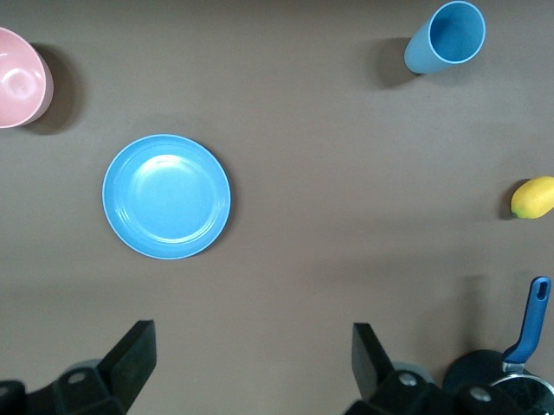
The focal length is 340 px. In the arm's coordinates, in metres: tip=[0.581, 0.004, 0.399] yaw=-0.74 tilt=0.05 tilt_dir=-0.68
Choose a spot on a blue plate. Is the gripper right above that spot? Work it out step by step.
Blue plate: pixel (166, 192)
Going straight down, the gripper lands at: (259, 218)
Error right in the picture ~ -0.149 m
Error up in the picture ~ 0.046 m
Picture right, in the arm's axes = (cos(yaw), sin(yaw)) = (cos(-0.74), sin(-0.74)) = (0.738, -0.674)
Picture up, in the arm's axes = (-sin(yaw), cos(yaw)) = (0.674, 0.738)
Move = error right * picture right + error up * picture up = -0.149 * (0.738, -0.674) + 0.046 * (0.674, 0.738) = (-0.079, 0.134) m
Goal = tip + move = (0.581, 0.004) + (-0.079, 0.134) = (0.502, 0.138) m
Length of the move = sqrt((-0.079)**2 + 0.134**2) = 0.156 m
Lined up (within 0.02 m)? 0.156 >= 0.02, so no
